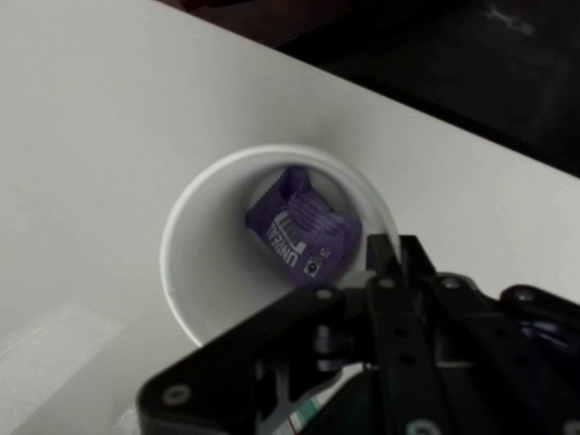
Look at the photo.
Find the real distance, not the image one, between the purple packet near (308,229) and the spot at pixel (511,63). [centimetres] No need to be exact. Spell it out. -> one hundred nine centimetres
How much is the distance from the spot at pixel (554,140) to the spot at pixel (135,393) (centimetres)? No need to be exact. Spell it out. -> one hundred sixteen centimetres
